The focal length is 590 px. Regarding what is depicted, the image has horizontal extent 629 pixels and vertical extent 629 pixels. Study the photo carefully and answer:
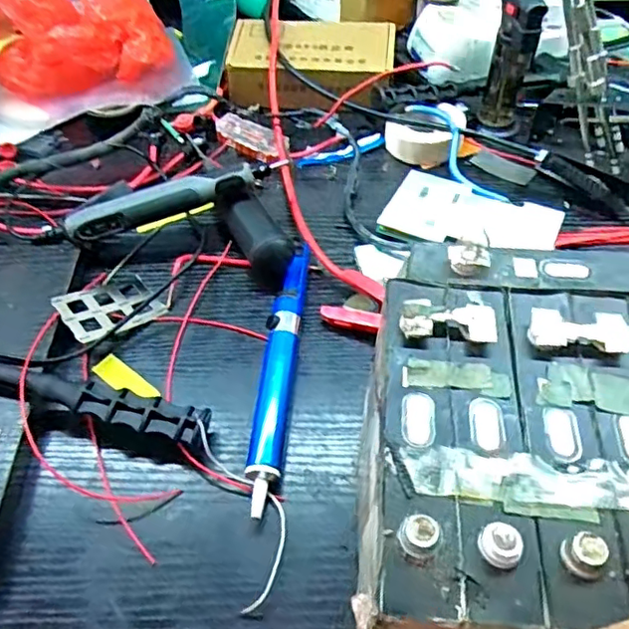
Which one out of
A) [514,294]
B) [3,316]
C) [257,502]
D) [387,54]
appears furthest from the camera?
[387,54]

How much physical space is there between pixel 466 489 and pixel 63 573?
211mm

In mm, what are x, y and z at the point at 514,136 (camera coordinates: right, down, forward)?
(176, -156, 522)

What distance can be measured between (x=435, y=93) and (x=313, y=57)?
0.377 ft

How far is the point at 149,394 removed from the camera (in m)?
0.346

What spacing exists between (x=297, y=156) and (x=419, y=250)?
9.27 inches

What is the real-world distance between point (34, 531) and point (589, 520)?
270mm

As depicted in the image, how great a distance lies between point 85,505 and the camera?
1.047 ft

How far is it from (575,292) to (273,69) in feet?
1.148

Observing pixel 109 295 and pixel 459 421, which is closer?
pixel 459 421

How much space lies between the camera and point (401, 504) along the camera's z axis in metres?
0.213

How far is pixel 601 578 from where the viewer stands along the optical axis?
0.199 metres

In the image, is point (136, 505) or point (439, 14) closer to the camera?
point (136, 505)

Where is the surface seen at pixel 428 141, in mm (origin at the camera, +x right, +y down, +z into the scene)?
(95, -144, 493)

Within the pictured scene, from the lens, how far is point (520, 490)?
0.714 ft

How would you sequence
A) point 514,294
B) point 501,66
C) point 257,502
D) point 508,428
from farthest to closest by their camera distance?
point 501,66, point 257,502, point 514,294, point 508,428

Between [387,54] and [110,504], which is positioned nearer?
[110,504]

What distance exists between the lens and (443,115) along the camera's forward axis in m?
0.504

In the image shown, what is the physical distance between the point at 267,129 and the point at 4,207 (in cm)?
22.1

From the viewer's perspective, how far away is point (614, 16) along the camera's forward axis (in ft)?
2.040

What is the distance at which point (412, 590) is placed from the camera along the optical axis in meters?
0.195

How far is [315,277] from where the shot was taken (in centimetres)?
41.9

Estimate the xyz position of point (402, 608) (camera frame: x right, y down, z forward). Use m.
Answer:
(0.029, 0.095, 0.190)
